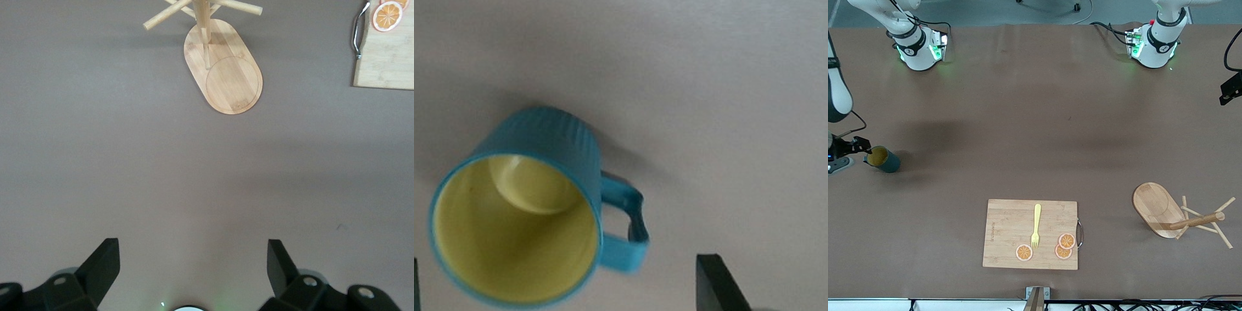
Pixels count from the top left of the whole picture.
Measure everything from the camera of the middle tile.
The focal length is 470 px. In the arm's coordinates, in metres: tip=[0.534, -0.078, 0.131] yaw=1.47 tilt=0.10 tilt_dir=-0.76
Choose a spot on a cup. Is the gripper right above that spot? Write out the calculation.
Cup: at (519, 220)
Spot straight below the gripper: (583, 143)
Offset right in the image ≈ -0.041 m
Offset up in the image ≈ -0.046 m
Image right, in the arm's axes = (cos(yaw), sin(yaw)) = (cos(1.47), sin(1.47)) = (0.101, 0.995)
Image up, in the arm's axes = (-sin(yaw), cos(yaw)) = (-0.995, 0.101)
Move = offset right * image right + offset up * image up = -0.041 * (0.101, 0.995) + (-0.046) * (-0.995, 0.101) = (0.042, -0.045) m
New position = tip + move = (0.534, -0.078) + (0.042, -0.045) = (0.576, -0.123) m
Distance to move = sqrt(0.042^2 + (-0.045)^2) = 0.062 m
Lined up (within 0.02 m)? 0.062 >= 0.02, so no
